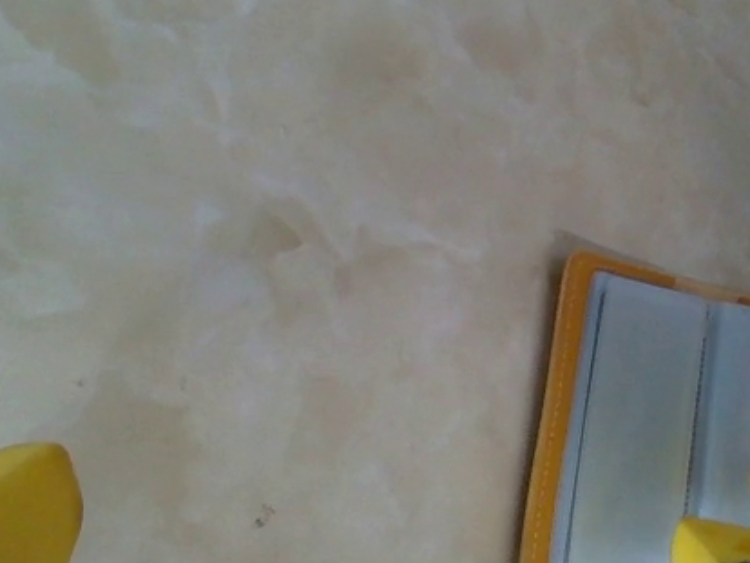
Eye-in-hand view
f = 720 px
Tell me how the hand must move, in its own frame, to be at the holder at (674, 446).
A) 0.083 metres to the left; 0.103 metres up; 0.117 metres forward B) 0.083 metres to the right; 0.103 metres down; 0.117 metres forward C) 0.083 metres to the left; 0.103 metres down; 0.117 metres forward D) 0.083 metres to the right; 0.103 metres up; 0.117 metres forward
B) 0.083 metres to the right; 0.103 metres down; 0.117 metres forward

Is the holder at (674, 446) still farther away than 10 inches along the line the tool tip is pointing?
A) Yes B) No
B) No

